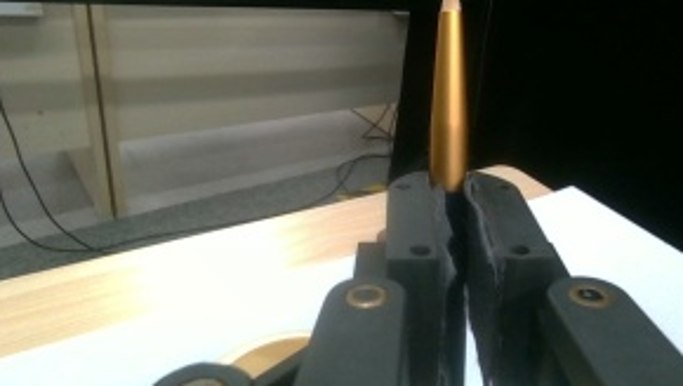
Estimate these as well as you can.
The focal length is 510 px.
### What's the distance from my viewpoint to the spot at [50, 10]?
Close to 46.9 in.

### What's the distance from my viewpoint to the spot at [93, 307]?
Close to 15.1 in.

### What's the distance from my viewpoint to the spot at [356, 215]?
Close to 20.8 in.

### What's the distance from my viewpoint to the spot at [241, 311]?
Close to 14.6 in.

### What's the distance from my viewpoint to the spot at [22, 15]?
Close to 45.7 in.

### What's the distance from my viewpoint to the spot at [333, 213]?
Close to 20.7 in.

